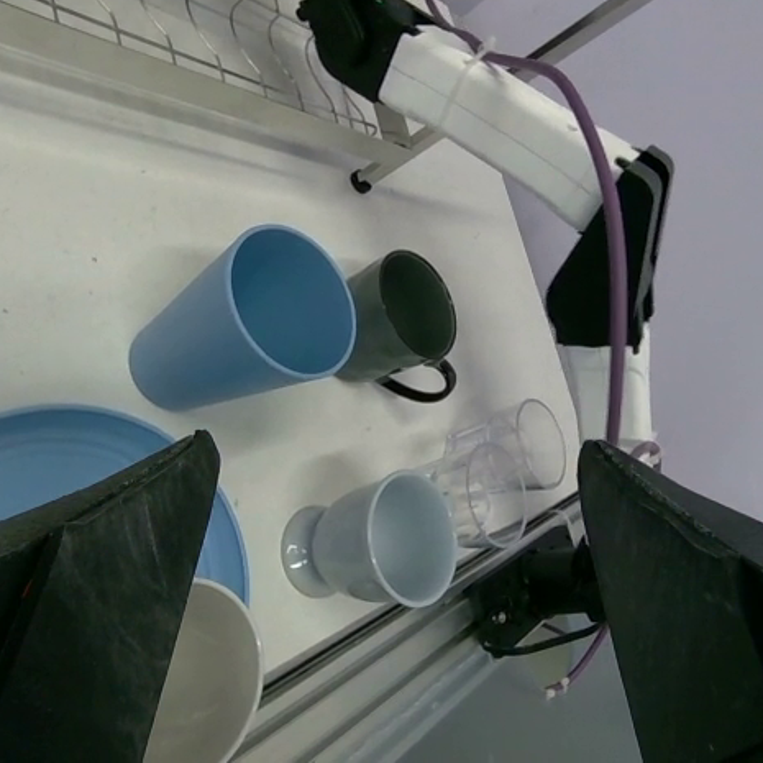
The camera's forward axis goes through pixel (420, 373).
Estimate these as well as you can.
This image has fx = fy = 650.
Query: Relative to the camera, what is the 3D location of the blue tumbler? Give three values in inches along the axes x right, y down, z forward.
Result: -3.9, -1.3, 16.0
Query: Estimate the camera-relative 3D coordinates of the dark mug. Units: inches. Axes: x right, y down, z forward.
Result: -0.6, -2.2, 20.4
